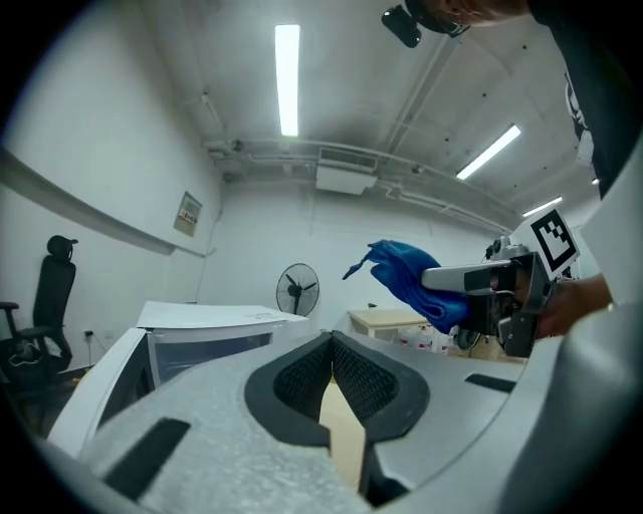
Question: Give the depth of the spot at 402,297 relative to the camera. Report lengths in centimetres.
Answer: I'd say 19.5 cm.

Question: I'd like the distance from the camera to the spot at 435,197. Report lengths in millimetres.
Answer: It's roughly 2778 mm from the lens.

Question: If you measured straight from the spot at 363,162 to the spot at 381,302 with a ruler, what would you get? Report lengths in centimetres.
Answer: About 230.7 cm, straight-line.

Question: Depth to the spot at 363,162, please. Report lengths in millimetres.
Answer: Approximately 2038 mm.

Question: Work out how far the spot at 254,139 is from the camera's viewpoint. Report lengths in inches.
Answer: About 67.1 in.

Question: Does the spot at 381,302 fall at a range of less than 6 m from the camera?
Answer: Yes.

